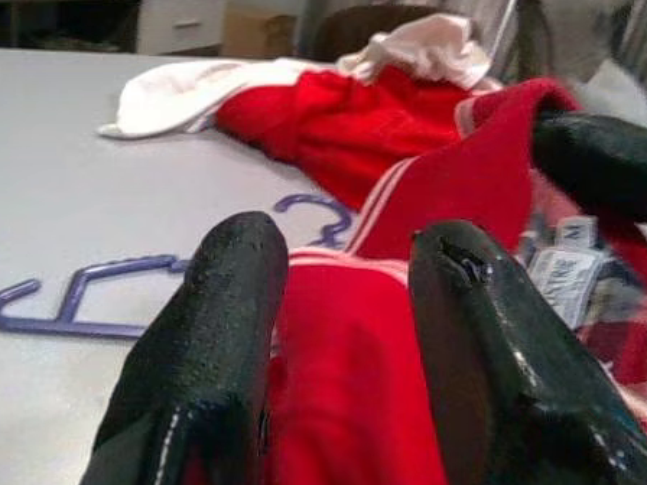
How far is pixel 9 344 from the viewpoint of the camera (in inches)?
9.68

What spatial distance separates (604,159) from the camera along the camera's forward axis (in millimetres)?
215

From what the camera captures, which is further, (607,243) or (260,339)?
(607,243)

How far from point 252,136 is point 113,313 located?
0.256 m

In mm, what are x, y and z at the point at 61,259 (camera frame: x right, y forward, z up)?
(-141, 306, -9)

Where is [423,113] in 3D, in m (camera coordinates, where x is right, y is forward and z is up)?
(0.090, 0.526, 0.117)

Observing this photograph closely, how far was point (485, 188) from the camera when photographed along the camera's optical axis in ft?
0.696

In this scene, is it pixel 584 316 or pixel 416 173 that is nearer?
pixel 584 316

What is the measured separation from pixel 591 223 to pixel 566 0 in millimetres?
1048

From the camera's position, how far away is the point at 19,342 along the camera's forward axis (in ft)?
0.811

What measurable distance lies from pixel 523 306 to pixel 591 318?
12.2 cm

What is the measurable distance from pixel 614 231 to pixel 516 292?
0.163m

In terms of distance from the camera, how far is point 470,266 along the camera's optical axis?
0.081m

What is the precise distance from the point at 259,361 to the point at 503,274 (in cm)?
3.5

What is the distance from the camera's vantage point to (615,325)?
0.587 ft

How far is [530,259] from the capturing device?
20.4cm

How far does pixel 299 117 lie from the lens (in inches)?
18.67

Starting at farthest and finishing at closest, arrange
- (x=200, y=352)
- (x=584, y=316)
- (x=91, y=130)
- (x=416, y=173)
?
(x=91, y=130) > (x=416, y=173) > (x=584, y=316) > (x=200, y=352)

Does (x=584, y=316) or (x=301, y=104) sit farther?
(x=301, y=104)

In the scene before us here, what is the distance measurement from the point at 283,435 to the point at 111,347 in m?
0.148

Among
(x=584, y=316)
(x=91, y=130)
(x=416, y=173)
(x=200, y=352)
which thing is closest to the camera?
(x=200, y=352)

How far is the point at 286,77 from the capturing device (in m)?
0.541

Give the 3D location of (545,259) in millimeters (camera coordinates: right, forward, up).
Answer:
(74, 200, -5)
